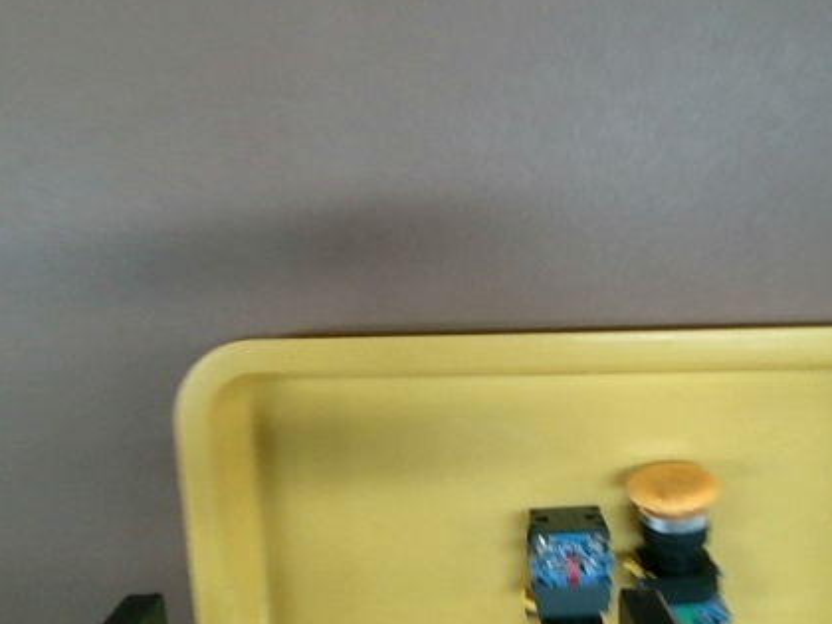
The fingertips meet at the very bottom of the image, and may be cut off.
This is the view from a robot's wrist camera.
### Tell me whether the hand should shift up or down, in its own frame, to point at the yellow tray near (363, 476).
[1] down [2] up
1

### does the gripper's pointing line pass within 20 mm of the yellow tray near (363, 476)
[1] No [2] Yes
1

